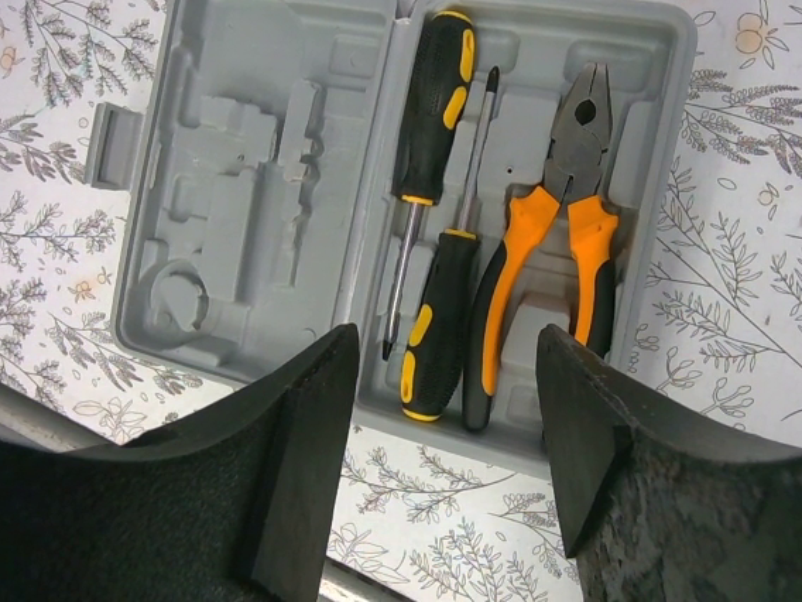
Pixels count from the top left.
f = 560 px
**Question:** Is it false that the pliers near column 573, row 184 sits left of the photo's centre?
**Answer:** yes

**Question:** Which image direction, left or right, takes a centred tool toward the pliers near column 573, row 184?
**Answer:** right

